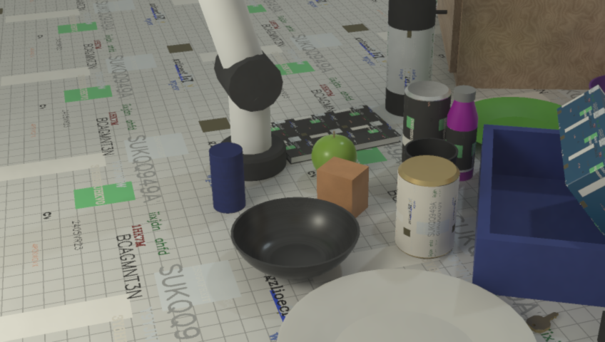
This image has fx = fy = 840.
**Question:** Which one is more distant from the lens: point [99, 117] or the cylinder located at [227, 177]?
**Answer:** point [99, 117]

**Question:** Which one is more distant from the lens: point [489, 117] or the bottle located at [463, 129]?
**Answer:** point [489, 117]

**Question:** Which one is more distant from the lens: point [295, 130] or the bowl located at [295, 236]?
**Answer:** point [295, 130]

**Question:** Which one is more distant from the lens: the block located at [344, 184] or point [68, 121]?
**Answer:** point [68, 121]

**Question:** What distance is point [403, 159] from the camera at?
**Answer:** 1.24 metres

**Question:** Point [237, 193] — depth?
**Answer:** 1.13 metres

